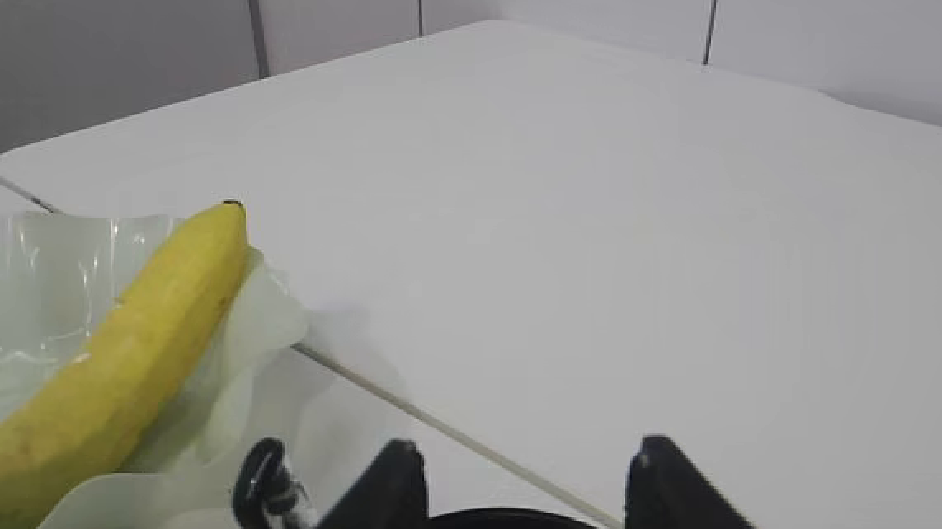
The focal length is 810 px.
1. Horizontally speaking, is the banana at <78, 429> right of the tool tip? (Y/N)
N
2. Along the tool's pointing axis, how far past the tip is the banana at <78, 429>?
160 millimetres
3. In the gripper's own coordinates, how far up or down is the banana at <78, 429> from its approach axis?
down: 99 millimetres
